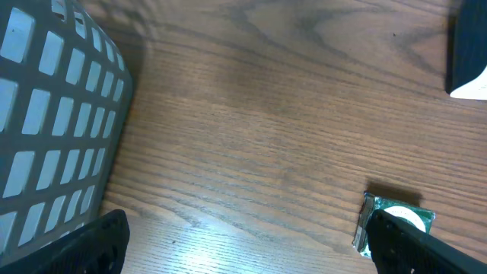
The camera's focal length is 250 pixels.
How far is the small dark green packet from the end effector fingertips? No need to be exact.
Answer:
roughly 24 cm
